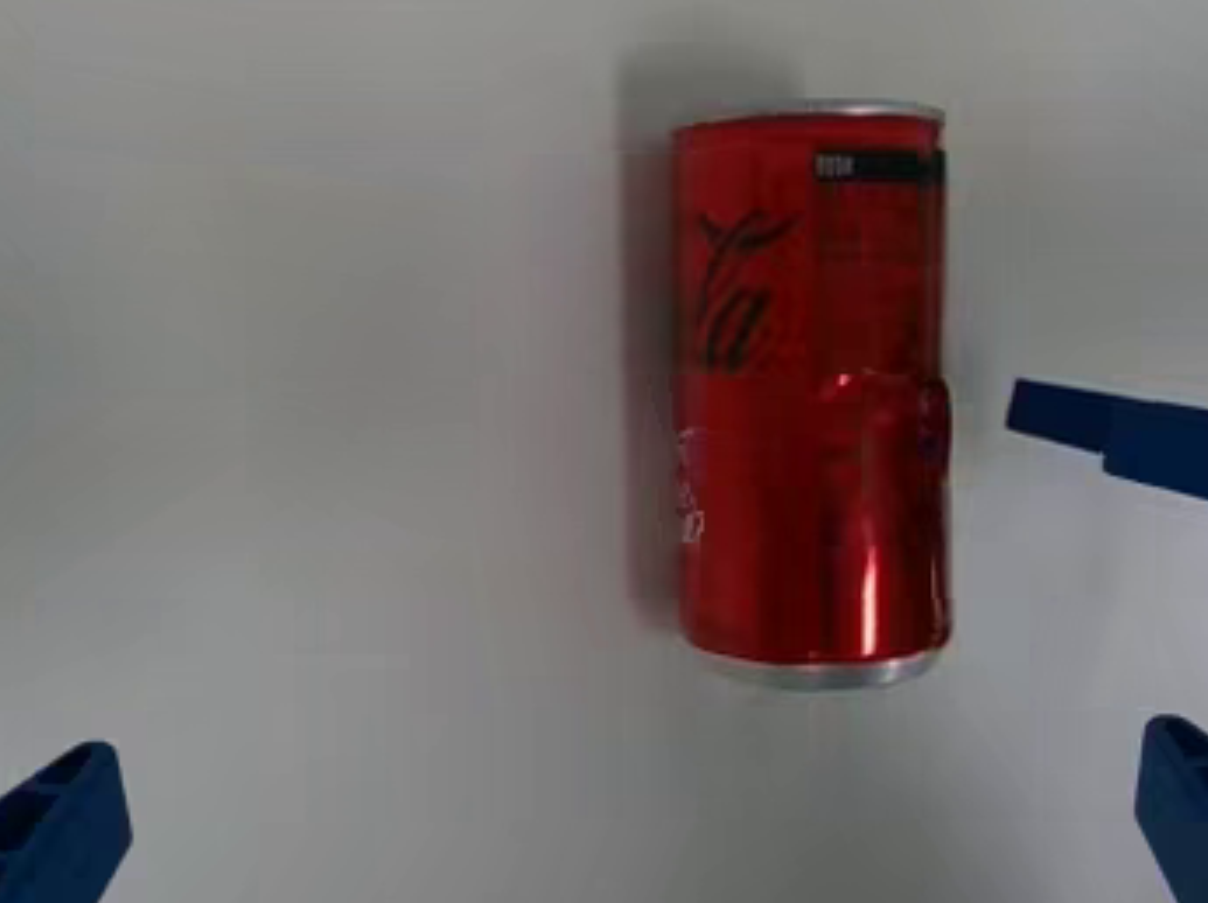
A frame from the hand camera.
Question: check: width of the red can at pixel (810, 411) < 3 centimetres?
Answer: no

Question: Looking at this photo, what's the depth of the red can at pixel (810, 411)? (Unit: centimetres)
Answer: 24.6 centimetres

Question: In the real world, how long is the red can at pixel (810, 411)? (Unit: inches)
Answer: 4.1 inches

